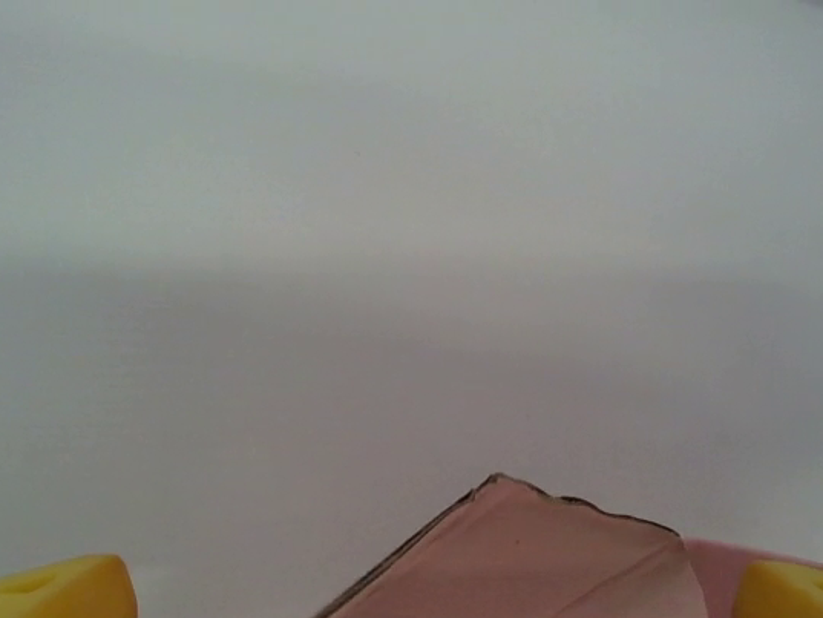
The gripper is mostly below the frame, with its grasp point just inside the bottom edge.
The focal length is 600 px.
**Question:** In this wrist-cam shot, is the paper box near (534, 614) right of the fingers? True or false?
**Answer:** True.

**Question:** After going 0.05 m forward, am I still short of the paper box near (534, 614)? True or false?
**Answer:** True.

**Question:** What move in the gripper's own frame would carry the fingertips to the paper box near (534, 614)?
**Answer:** Right: 0.034 m / down: 0.111 m / forward: 0.094 m.

